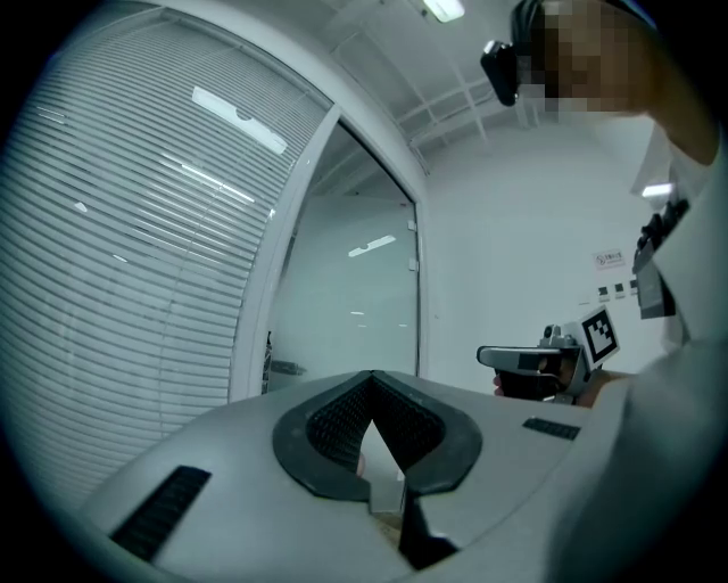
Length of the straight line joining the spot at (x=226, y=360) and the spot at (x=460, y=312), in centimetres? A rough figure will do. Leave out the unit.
131

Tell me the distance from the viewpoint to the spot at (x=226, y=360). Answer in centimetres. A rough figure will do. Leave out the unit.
27

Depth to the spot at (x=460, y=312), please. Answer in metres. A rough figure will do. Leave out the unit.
1.16

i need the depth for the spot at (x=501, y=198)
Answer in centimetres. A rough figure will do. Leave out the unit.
116

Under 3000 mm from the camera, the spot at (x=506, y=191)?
Yes.

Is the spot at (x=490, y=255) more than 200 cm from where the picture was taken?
No.

